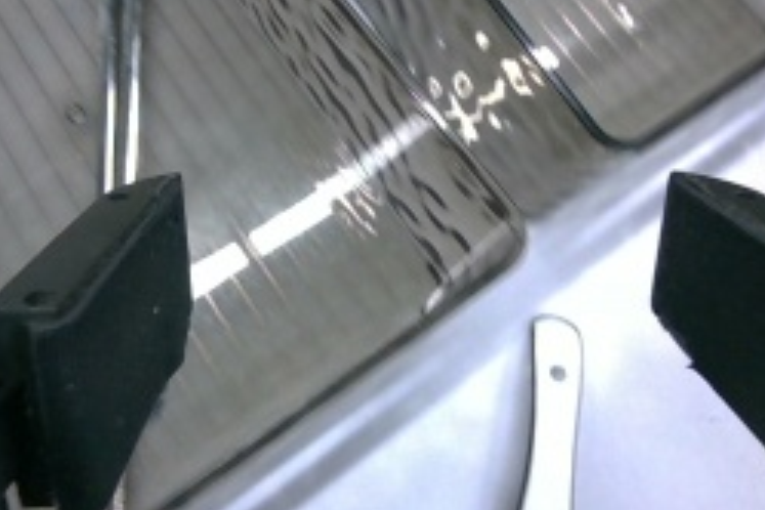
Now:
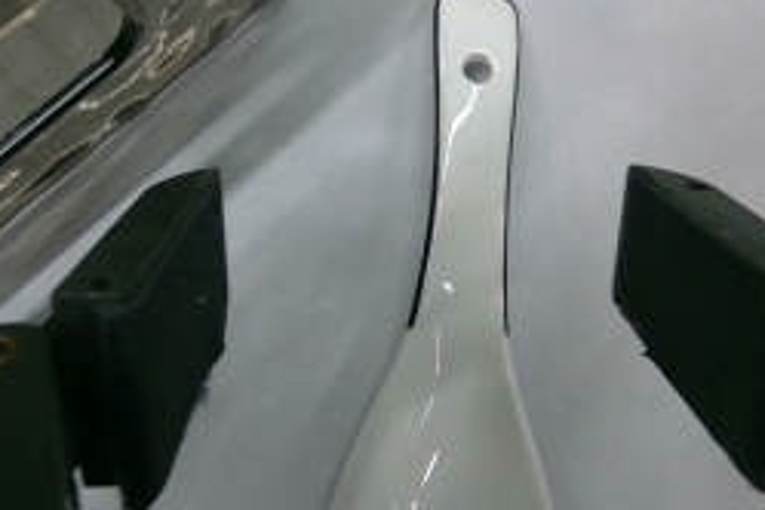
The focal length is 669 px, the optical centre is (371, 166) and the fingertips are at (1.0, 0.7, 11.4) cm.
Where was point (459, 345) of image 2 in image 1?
out of view
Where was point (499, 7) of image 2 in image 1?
[569, 331]
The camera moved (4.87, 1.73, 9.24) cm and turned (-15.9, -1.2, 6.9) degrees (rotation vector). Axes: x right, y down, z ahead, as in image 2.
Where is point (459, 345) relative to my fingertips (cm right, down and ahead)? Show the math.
In image 1: out of view, so can't triangulate
Depth by eye ≈ 13.1 cm
Right of the camera = (x - centre x) * depth / focal length = (459 - 371) * 13.1 / 669 = 1.7 cm
Down from the camera = (y - centre y) * depth / focal length = (345 - 166) * 13.1 / 669 = 3.5 cm
From the fingertips = (right, down, depth) - fingertips = (1.7, 3.5, 13.1) - (1.0, 0.7, 11.4) = (0.7, 2.8, 1.7) cm
Would the fingertips close on that exact spot? no
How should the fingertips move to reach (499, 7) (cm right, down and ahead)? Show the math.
In image 1: (569, 331)
Lens distortion: small
Without the rotation = (569, 331) rotated by (15.9, 1.2, -6.9) degrees = (586, 118)
Shift in y = 118 - 7 = 111 px
Pixels from centre = 118 - 166 = -48 px
Depth = (focal length * move down - pixels from centre * move ahead) / shift = (669 * 1.73 - (-48) * 9.24) / 111 = (1157.37 - (-443.52)) / 111 = 1600.89 / 111 = 14.4 cm
Right of the camera = (x - centre x) * depth / focal length = (499 - 371) * 14.4 / 669 = 2.8 cm
Down from the camera = (y - centre y) * depth / focal length = (7 - 166) * 14.4 / 669 = -3.4 cm
From the fingertips = (right, down, depth) - fingertips = (2.8, -3.4, 14.4) - (1.0, 0.7, 11.4) = (1.8, -4.1, 3.0) cm
Would the fingertips close on that exact spot? no
